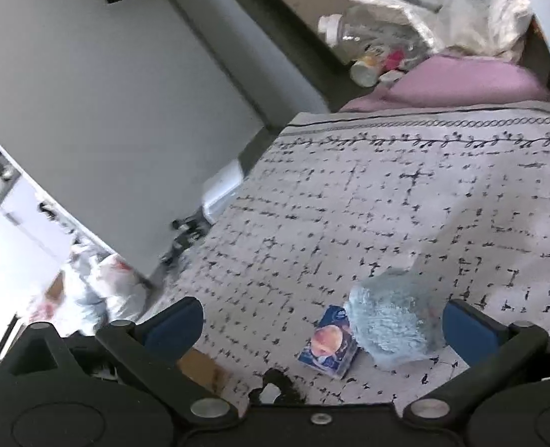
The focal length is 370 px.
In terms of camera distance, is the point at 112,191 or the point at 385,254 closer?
the point at 385,254

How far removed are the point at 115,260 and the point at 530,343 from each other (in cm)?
162.0

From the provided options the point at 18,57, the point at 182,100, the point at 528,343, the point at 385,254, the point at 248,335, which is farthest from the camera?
the point at 182,100

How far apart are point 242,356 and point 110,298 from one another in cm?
125.2

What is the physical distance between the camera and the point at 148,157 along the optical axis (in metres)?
1.48

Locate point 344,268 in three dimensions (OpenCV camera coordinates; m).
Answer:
(0.081, 0.053, 0.439)

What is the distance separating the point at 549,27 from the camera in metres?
0.38

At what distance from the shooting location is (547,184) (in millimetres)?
312

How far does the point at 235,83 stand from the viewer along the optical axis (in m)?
1.67

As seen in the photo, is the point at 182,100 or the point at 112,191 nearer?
the point at 112,191

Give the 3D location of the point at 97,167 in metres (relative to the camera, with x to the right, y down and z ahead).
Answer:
(-0.707, -0.213, 1.353)

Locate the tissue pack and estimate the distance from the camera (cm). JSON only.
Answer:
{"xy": [329, 344], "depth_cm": 36.0}

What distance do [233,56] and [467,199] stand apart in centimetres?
140.0

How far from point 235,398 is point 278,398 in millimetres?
84

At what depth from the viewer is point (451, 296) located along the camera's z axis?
0.33 meters

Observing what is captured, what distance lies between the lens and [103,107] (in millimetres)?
1326

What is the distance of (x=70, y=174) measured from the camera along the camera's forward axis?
1.29 metres

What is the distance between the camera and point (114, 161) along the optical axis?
139.6cm
